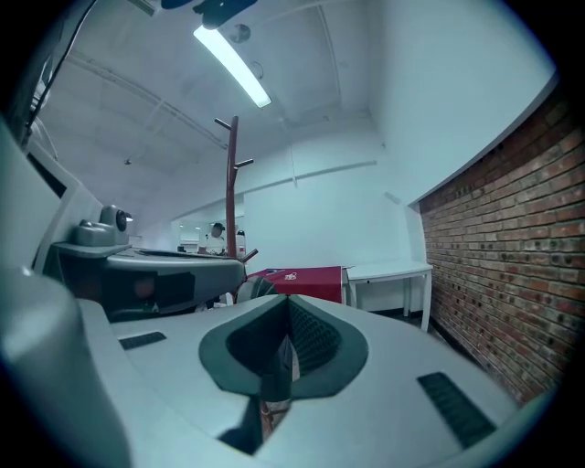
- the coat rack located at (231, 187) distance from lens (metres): 0.5
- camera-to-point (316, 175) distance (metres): 2.0
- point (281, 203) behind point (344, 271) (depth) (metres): 0.7
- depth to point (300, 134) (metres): 2.1
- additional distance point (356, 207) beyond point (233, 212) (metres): 1.2
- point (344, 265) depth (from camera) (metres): 1.7
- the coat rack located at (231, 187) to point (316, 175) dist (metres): 1.7
